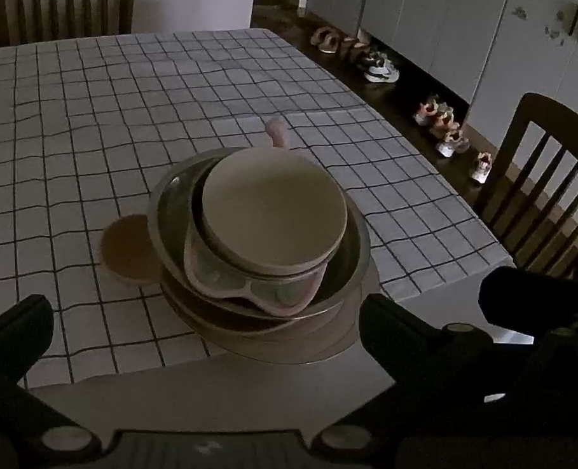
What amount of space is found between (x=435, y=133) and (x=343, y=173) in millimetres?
1800

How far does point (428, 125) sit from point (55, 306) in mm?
2245

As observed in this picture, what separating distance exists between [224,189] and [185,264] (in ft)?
0.209

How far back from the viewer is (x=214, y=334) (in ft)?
1.172

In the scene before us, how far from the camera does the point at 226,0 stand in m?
1.492

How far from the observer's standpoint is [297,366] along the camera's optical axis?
394 millimetres

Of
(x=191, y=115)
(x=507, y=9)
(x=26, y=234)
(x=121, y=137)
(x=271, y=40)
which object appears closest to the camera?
(x=26, y=234)

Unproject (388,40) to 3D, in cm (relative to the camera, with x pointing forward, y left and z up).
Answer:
(263.0, -62.3, 112.8)

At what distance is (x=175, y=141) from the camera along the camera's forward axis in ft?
1.928

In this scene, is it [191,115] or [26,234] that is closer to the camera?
[26,234]

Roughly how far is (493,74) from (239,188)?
2137 mm

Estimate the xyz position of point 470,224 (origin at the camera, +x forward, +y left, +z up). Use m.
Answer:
(0.579, -0.233, 0.009)

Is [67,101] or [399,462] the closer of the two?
[399,462]

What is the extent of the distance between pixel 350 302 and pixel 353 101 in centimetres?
45.8

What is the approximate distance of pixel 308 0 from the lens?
3180 mm

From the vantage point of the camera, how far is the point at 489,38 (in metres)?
2.023

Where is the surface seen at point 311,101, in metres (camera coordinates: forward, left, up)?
(0.733, -0.039, 0.207)

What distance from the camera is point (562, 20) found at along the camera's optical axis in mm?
1651

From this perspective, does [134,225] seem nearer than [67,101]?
Yes

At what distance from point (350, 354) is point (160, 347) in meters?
0.163

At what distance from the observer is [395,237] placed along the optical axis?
0.536m

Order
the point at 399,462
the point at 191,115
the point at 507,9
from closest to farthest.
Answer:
1. the point at 399,462
2. the point at 191,115
3. the point at 507,9

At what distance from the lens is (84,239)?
1.444 feet
